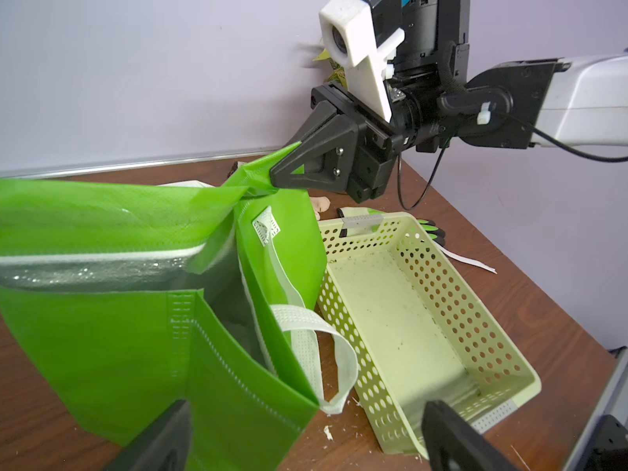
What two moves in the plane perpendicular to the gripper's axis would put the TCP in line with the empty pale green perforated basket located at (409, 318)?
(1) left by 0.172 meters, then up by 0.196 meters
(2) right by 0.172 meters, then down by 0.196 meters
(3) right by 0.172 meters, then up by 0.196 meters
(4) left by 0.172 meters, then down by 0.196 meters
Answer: (2)
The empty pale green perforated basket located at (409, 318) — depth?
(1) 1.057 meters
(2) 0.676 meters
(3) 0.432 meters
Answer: (3)
